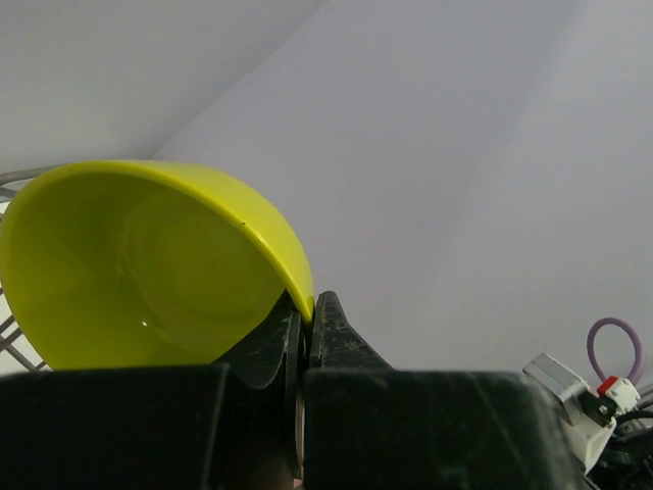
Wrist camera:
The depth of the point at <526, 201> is 77.3 centimeters.
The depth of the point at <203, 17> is 48.4 centimeters.
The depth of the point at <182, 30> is 47.3 centimeters.
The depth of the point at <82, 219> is 14.5 centimeters.
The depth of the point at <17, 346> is 37.6 centimeters.
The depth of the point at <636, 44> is 68.0 centimeters.
